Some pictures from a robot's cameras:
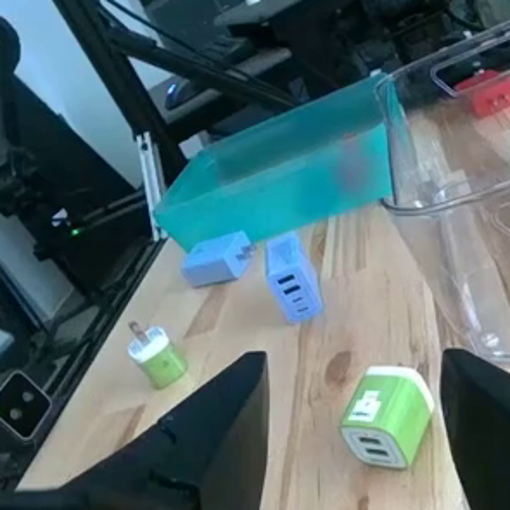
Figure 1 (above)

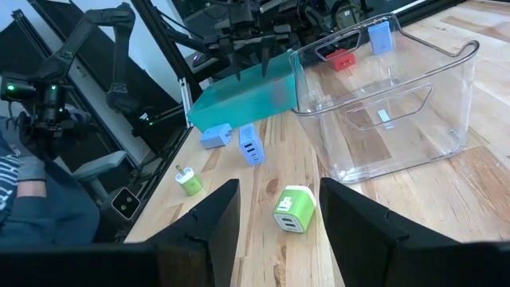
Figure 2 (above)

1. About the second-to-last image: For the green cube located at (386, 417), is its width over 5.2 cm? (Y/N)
N.
